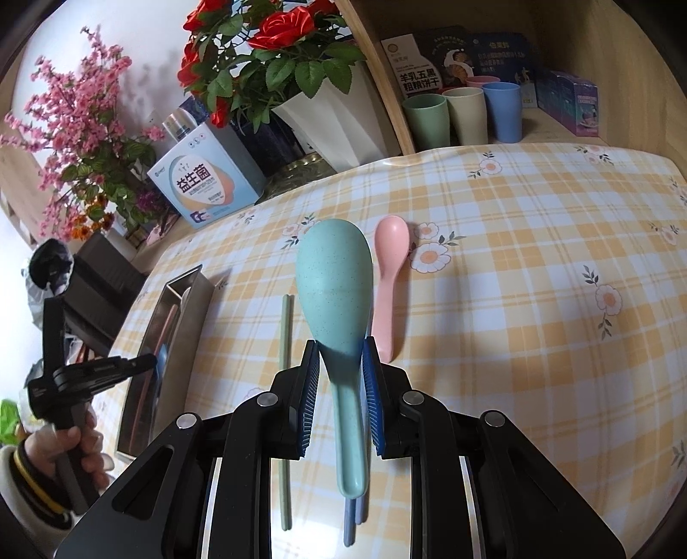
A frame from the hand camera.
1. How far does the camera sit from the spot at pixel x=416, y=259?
24.8 centimetres
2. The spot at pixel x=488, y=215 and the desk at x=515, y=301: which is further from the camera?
the spot at pixel x=488, y=215
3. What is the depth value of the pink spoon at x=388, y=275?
22.7 centimetres
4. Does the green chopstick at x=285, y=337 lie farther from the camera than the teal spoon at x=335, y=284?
yes
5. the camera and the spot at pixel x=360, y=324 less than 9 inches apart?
yes
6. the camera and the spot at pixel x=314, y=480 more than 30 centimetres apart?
no
